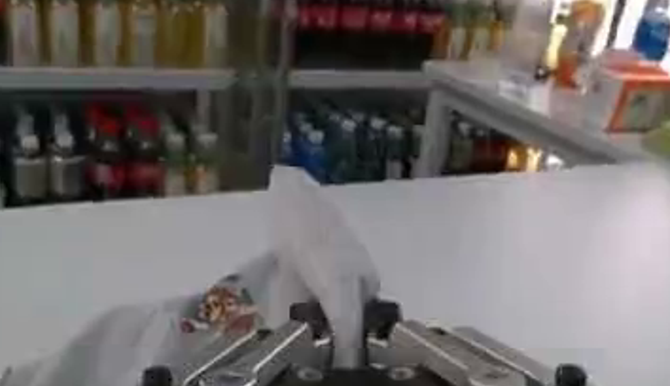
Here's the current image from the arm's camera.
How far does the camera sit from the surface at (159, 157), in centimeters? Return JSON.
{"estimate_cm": 130.7}
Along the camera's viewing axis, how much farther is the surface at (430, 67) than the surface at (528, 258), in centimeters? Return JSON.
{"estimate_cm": 76.8}
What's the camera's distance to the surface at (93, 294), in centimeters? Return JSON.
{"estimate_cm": 40.4}
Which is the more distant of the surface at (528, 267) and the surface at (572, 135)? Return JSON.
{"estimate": "surface at (572, 135)"}
